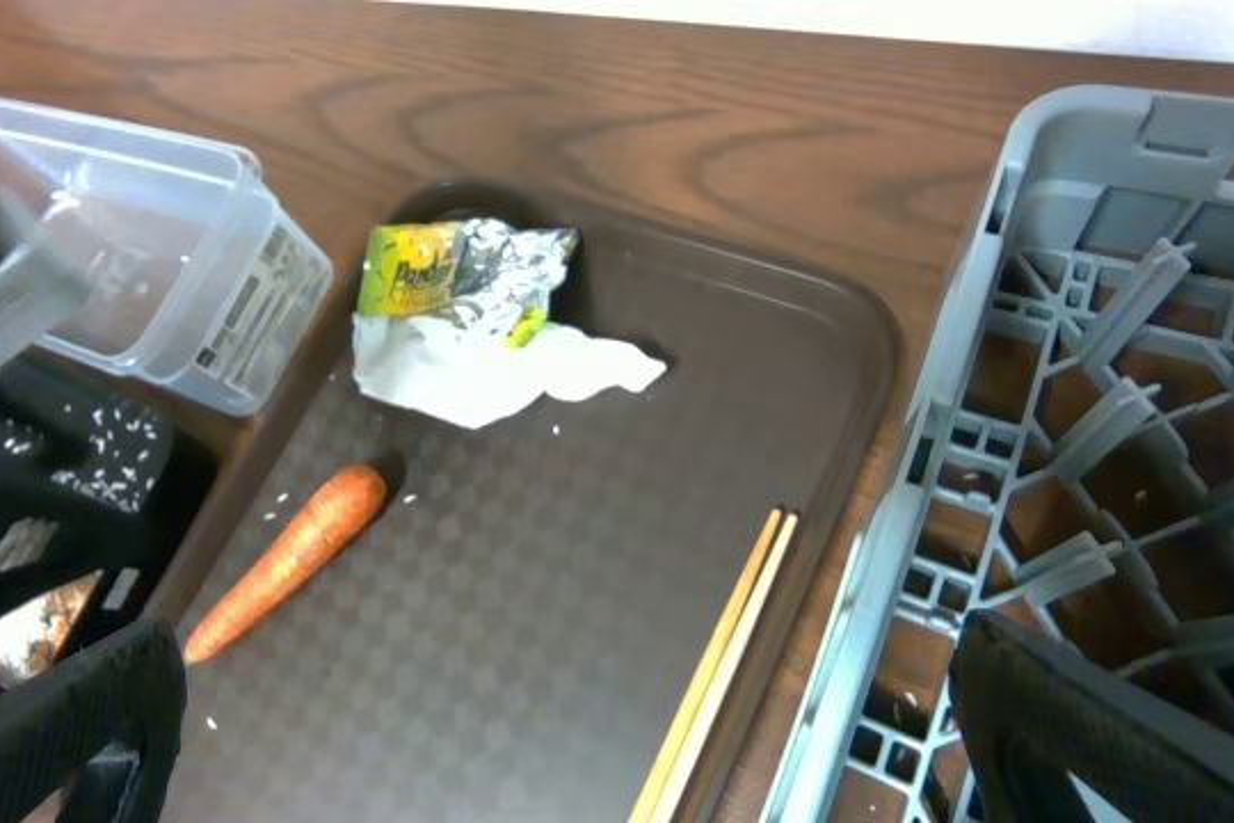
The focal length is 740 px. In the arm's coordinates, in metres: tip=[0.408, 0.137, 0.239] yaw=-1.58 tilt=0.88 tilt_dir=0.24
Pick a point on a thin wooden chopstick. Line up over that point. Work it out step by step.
Thin wooden chopstick: at (707, 666)
Where the gripper would land: (740, 717)
Offset right in the image ≈ -0.013 m
Offset up in the image ≈ 0.020 m
Image right, in the arm's axes = (cos(yaw), sin(yaw)) = (cos(-1.58), sin(-1.58)) = (-0.009, -1.000)
Image up, in the arm's axes = (-sin(yaw), cos(yaw)) = (1.000, -0.009)
Move = offset right × image right + offset up × image up = -0.013 × (-0.009, -1.000) + 0.020 × (1.000, -0.009) = (0.020, 0.013) m
New position = tip + move = (0.408, 0.137) + (0.020, 0.013) = (0.428, 0.150) m
Distance to move = √(0.020² + 0.013²) = 0.024 m
Lined up already (within 0.02 m)? 0.024 ≥ 0.02, so no
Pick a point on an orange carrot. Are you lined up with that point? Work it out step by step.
Orange carrot: at (341, 506)
Where the gripper would land: (740, 717)
Offset right in the image ≈ -0.189 m
Offset up in the image ≈ 0.097 m
Image right, in the arm's axes = (cos(yaw), sin(yaw)) = (cos(-1.58), sin(-1.58)) = (-0.009, -1.000)
Image up, in the arm's axes = (-sin(yaw), cos(yaw)) = (1.000, -0.009)
Move = offset right × image right + offset up × image up = -0.189 × (-0.009, -1.000) + 0.097 × (1.000, -0.009) = (0.099, 0.188) m
New position = tip + move = (0.408, 0.137) + (0.099, 0.188) = (0.507, 0.325) m
Distance to move = √(0.099² + 0.188²) = 0.212 m
Lined up (within 0.02 m)? 0.212 ≥ 0.02, so no
